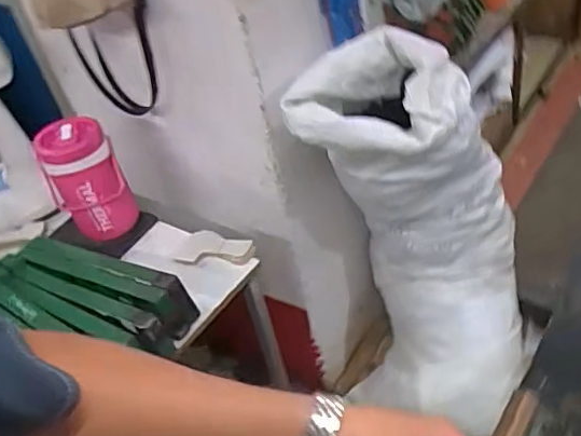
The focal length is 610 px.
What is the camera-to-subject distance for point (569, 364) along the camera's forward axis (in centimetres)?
65.0

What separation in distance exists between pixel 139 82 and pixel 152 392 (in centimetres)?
98.9

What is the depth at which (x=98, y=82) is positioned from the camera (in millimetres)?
1402

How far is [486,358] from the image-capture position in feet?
5.07

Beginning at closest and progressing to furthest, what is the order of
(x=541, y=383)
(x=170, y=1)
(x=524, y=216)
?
(x=541, y=383) → (x=170, y=1) → (x=524, y=216)

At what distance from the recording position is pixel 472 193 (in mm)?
1442

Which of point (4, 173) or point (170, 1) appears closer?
point (170, 1)

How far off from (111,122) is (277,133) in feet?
1.50

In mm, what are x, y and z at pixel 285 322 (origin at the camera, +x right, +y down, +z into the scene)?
(-12, 282, 1662)

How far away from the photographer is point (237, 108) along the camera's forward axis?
127.7cm

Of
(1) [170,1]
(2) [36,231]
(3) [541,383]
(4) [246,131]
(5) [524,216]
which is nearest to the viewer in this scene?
(3) [541,383]

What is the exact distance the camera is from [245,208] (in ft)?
4.79

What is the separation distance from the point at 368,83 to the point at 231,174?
37.7 cm

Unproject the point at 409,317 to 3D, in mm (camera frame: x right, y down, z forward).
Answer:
(325, 273, 1635)

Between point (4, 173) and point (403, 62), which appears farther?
point (4, 173)

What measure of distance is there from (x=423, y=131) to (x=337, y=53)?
25.7cm

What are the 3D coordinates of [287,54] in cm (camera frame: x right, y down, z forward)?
(-0.5, -34.8, 128.9)

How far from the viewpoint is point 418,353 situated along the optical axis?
1.64 m

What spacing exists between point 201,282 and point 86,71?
1.828 ft

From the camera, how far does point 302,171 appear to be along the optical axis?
1316mm

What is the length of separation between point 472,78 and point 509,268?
0.77 metres

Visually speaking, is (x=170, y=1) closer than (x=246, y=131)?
Yes

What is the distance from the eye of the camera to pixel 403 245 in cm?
155.0
